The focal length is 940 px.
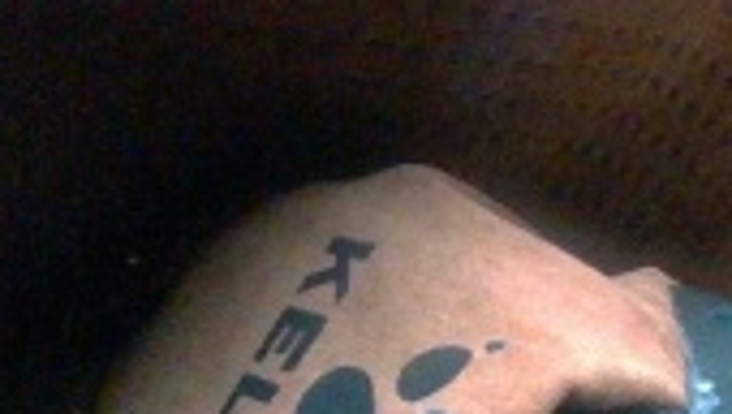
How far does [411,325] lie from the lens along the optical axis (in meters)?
0.090

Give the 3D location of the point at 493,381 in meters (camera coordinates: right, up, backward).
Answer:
(0.012, -0.016, -0.084)

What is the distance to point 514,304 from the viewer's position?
0.295 feet

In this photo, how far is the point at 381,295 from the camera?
9.3 cm

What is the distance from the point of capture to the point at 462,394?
84 millimetres

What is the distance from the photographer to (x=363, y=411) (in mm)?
86

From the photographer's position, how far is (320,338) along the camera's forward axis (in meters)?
0.092

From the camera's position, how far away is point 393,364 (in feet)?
0.288

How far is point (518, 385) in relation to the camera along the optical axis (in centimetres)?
8.4

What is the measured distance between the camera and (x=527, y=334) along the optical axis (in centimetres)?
8.7
